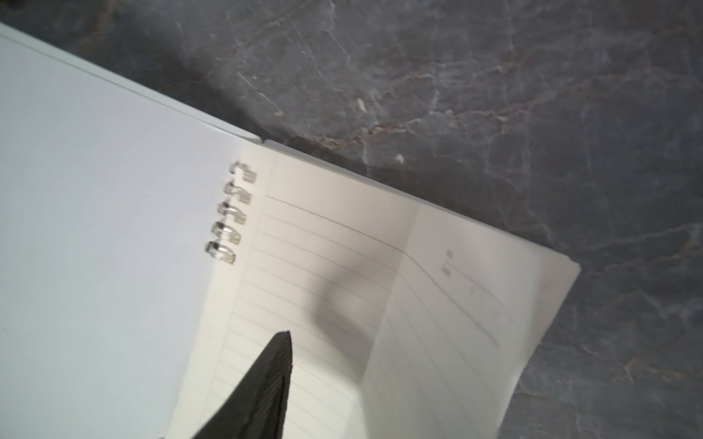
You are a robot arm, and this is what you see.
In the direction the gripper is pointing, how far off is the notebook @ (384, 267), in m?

Roughly 0.032 meters ahead of the tips.

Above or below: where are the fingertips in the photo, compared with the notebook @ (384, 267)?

In the photo, the fingertips are below the notebook @ (384, 267).

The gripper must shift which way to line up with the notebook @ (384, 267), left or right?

I'm going with right.

